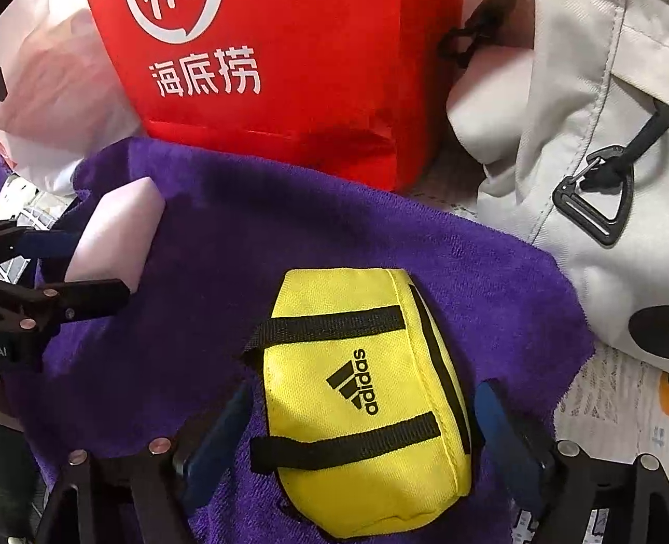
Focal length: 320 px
If I drew a straight line from the sponge at (119, 232) to the towel at (305, 232), how long would it be in centimeters? Reply in plain English.
Answer: A straight line from the sponge at (119, 232) to the towel at (305, 232) would be 11.5 centimetres long.
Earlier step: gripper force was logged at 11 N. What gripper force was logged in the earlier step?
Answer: The logged gripper force was 11 N.
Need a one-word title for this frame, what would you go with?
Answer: Bags
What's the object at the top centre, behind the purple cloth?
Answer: A red bag with white Chinese characters
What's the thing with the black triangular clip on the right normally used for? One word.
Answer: Carrying
Please report the distance between the lens and the sponge at (119, 232). Answer in centimeters. Reply in plain English.
Answer: Relative to the camera, the sponge at (119, 232) sits at a depth of 15.9 centimetres.
